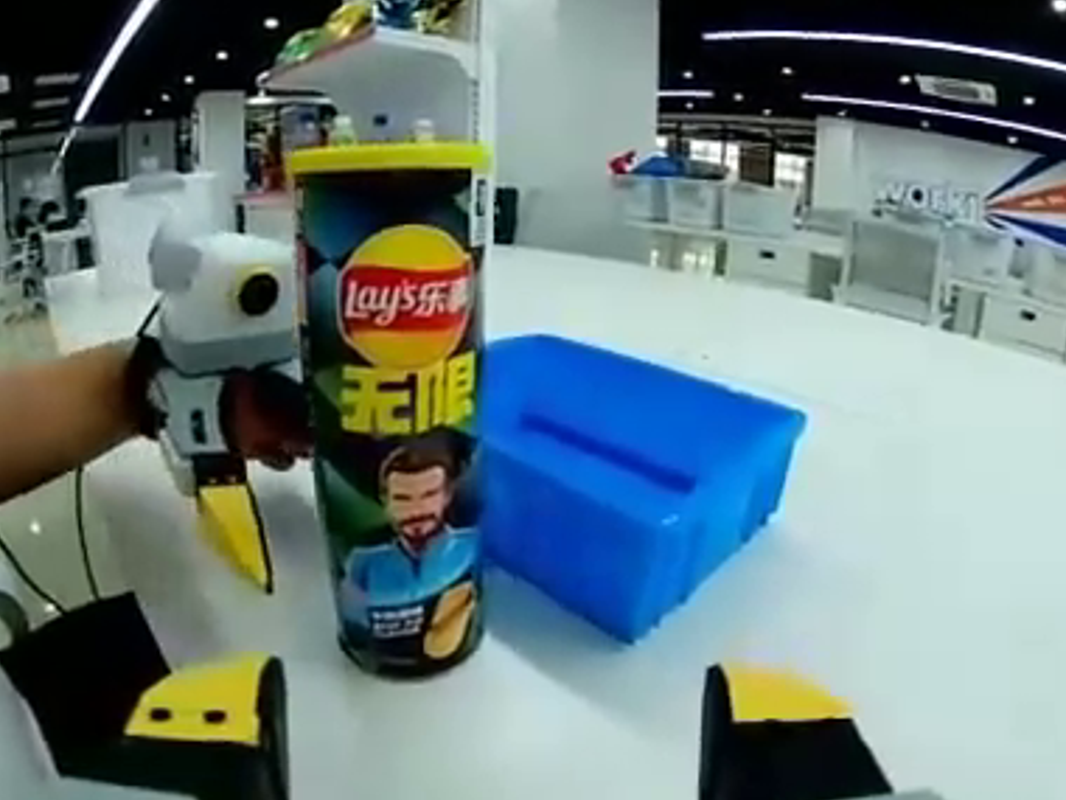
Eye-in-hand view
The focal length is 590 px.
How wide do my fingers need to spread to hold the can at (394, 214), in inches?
around 2.2 in
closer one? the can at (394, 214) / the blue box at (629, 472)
the can
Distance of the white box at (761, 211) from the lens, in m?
around 2.447 m
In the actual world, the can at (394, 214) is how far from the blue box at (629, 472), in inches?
around 11.2 in
